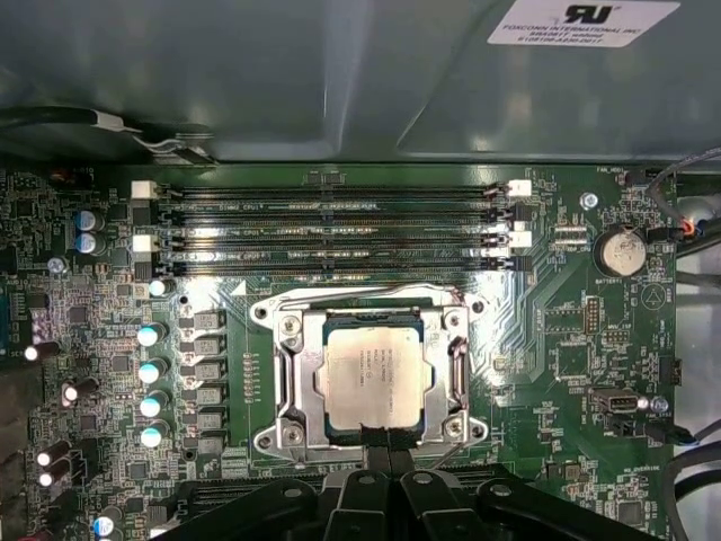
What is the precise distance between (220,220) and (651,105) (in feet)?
0.519

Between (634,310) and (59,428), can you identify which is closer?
(59,428)

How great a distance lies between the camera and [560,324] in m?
0.204

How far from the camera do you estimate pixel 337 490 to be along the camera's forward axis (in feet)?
0.353

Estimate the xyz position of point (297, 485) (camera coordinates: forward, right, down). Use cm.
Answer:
(10.9, -1.5, 5.1)

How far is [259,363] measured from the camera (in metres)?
0.193

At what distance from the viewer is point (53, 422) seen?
0.611 feet

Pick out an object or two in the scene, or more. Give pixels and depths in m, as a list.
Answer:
- cpu [371, 378]: 0.189 m
- green motherboard [541, 373]: 0.204 m
- coin battery [619, 251]: 0.199 m

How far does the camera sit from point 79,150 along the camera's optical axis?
16.9cm

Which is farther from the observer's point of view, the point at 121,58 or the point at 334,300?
the point at 334,300

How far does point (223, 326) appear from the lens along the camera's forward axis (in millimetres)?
191

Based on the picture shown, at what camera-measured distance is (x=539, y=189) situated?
0.659 ft

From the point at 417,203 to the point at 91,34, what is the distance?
131 mm

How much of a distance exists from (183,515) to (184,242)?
4.39 inches

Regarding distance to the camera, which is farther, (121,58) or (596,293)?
(596,293)

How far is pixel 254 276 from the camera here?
19.1cm

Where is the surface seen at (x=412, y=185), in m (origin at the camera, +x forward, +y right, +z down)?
(0.194, 0.023, -0.040)

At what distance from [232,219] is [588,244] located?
0.160 m
